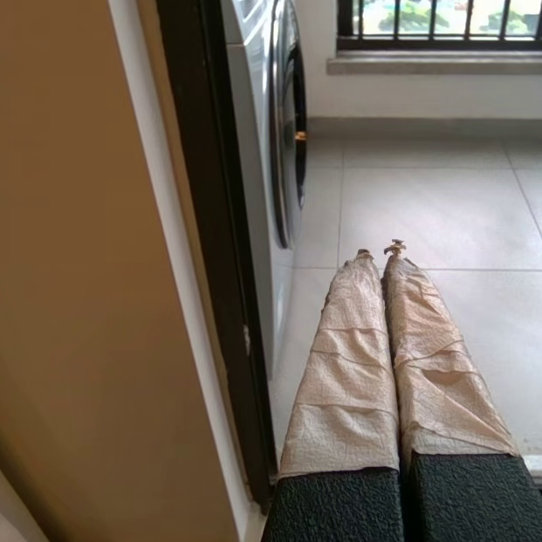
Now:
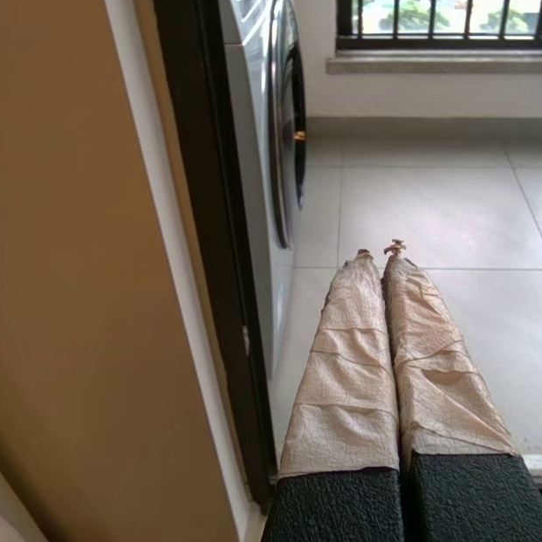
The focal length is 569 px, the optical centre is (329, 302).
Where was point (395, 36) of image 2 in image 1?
[396, 36]
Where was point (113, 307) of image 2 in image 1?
[115, 306]
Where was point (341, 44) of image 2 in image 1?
[342, 45]
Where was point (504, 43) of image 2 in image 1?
[504, 44]
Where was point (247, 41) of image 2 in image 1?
[248, 41]
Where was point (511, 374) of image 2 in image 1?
[511, 375]
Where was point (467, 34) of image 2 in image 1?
[467, 35]
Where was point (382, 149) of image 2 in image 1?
[383, 150]
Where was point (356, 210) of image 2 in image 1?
[356, 211]
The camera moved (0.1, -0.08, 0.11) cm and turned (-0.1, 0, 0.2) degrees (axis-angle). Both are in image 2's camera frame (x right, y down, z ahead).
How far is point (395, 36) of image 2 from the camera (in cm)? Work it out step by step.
Match in image 1: (396, 36)
Lens distortion: small
Corrected for the turn = (396, 36) rotated by (0.1, 0, -0.2) degrees = (395, 35)
Parallax in y = 35 − 36 = -1 px, too small to triangulate
Depth by eye ≈ 203.1 cm
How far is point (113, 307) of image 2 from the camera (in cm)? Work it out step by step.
Match in image 1: (115, 306)
Lens distortion: small
Corrected for the turn = (115, 306) rotated by (0.1, 0, -0.2) degrees = (115, 306)
Parallax in x = 115 − 113 = 2 px, too small to triangulate
Depth by eye ≈ 57.6 cm
